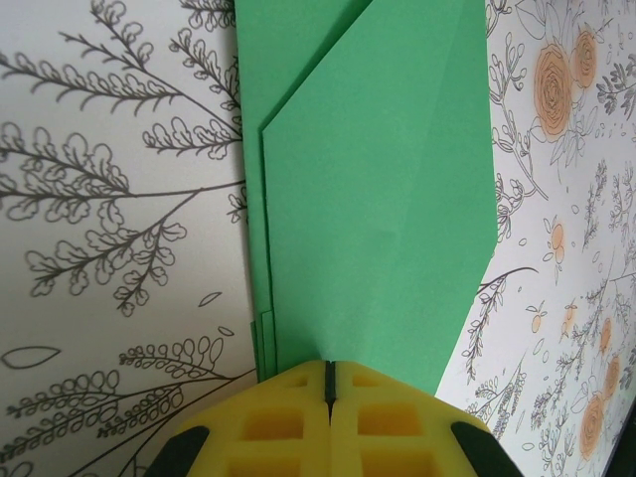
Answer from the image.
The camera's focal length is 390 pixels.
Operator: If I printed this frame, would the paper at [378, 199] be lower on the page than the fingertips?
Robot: no
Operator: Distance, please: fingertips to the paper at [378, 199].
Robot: approx. 4.6 cm
